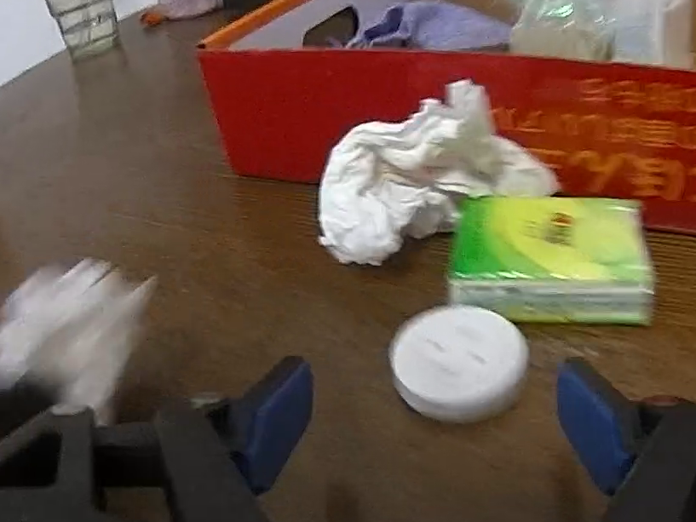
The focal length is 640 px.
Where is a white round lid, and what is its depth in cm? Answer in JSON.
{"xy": [459, 373], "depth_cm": 18.2}
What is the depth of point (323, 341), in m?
0.211
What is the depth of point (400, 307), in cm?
22.2
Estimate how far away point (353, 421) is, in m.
0.182
